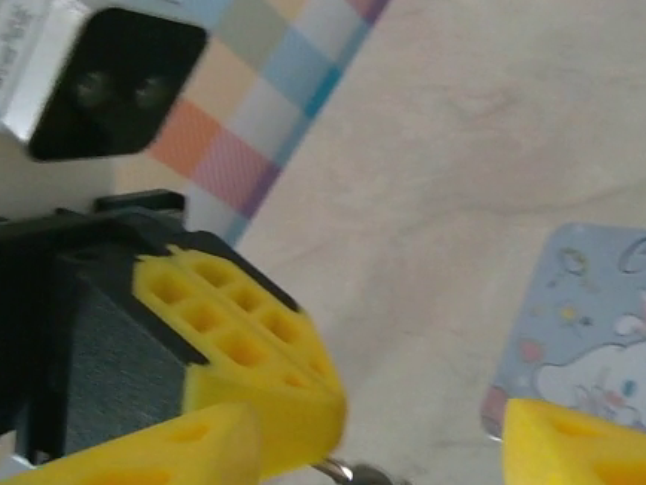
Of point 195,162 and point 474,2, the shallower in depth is point 474,2.
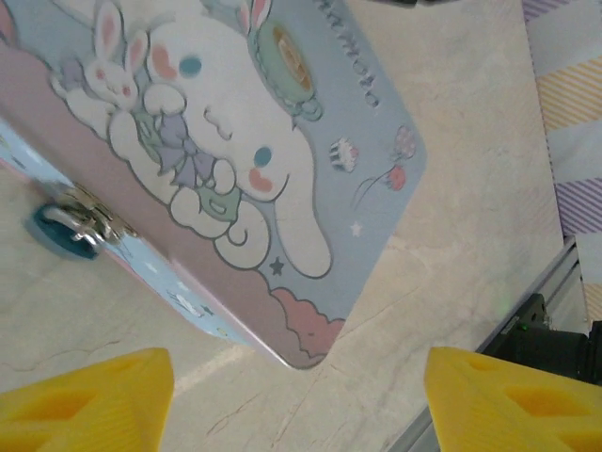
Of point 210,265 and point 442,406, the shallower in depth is point 442,406.
